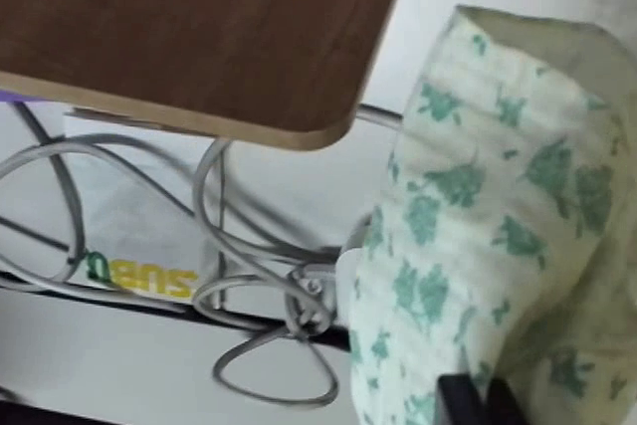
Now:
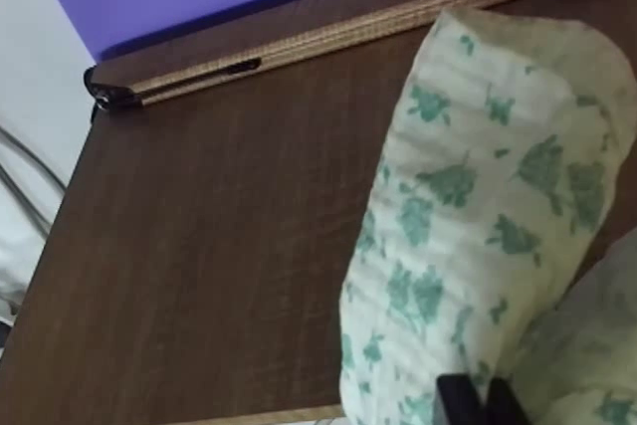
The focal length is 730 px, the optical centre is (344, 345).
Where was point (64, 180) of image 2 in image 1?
out of view
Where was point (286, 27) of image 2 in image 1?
out of view
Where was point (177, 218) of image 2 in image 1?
out of view
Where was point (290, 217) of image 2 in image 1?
out of view
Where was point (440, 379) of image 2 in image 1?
moved
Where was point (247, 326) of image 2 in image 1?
out of view
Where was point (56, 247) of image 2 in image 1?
out of view
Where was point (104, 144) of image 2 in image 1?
out of view
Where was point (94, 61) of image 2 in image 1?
out of view
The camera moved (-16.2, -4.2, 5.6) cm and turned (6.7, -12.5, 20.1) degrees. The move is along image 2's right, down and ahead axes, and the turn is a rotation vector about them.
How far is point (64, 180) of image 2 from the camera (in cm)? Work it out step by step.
Same point in image 1: out of view, so can't triangulate
Depth ≈ 54.3 cm
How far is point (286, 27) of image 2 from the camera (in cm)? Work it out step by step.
Same point in image 1: out of view, so can't triangulate
Depth ≈ 41.6 cm
